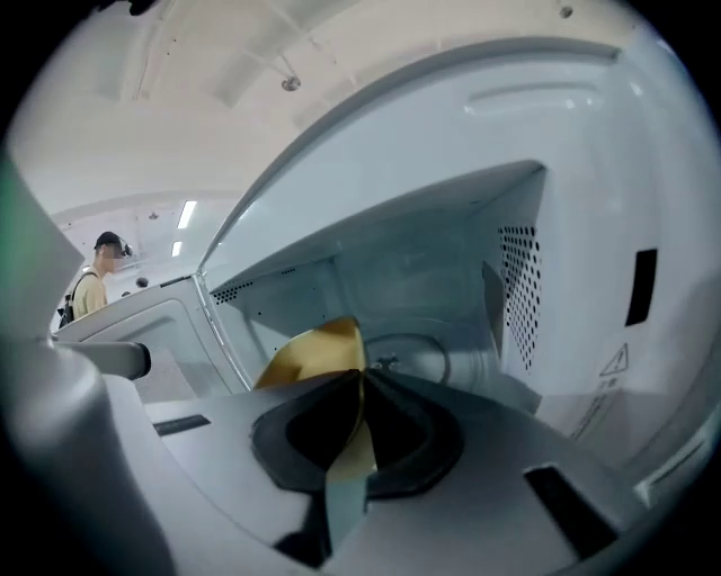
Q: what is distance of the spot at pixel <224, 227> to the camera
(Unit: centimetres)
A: Approximately 9.2 centimetres
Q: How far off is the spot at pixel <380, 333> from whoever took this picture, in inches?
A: Approximately 13.2 inches
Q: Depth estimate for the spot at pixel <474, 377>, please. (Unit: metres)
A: Approximately 0.155 metres
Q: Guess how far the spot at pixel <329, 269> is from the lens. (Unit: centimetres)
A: Approximately 38.1 centimetres
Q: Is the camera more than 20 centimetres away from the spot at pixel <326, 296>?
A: Yes
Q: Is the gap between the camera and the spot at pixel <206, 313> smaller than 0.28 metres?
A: Yes
